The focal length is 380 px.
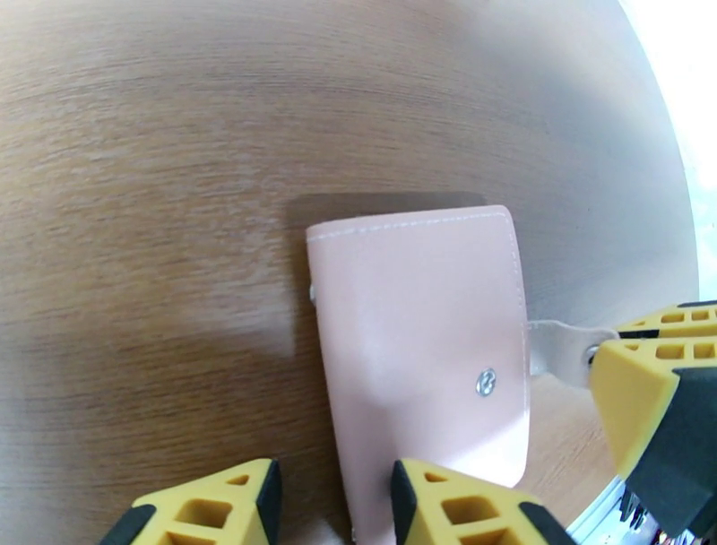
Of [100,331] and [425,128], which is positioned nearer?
[100,331]

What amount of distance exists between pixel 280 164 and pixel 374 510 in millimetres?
94

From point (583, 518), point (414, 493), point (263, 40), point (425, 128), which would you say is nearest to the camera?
point (414, 493)

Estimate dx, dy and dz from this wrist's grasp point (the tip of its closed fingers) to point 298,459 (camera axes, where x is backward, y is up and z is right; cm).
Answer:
(-0.3, 0.1, -1.4)

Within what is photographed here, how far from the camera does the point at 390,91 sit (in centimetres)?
11.0

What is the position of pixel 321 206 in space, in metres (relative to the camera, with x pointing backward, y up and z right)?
(-0.099, 0.020, -0.005)

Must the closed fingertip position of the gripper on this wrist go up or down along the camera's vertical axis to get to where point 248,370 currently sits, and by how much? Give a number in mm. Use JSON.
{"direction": "up", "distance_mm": 27}

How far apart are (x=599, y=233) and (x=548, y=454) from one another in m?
0.113

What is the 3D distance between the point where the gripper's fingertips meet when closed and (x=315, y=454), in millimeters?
11

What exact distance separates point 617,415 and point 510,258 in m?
0.057

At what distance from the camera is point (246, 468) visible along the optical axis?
0.264 ft

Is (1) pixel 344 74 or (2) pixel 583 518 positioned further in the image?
(2) pixel 583 518

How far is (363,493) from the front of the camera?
0.279 ft

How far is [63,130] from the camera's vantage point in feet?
0.230

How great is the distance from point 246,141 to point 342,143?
27mm

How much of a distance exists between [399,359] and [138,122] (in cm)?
8.9

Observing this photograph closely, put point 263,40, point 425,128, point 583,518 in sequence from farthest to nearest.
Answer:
point 583,518, point 425,128, point 263,40

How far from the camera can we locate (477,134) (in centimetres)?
12.5

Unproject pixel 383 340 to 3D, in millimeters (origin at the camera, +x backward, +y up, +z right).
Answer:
(-87, -13, 10)

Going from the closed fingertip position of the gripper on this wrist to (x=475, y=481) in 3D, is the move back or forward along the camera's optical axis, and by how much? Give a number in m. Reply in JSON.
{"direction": "back", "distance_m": 0.019}

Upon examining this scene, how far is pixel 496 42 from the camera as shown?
13.8 centimetres

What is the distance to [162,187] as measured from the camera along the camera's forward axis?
0.269ft

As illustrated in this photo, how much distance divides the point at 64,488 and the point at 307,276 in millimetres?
91

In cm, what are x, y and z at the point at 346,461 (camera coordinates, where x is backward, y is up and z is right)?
(-8.5, -4.3, 0.1)

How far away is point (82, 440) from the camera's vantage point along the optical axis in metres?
0.070

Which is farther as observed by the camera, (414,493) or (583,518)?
(583,518)

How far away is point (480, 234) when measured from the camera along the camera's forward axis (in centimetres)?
9.9
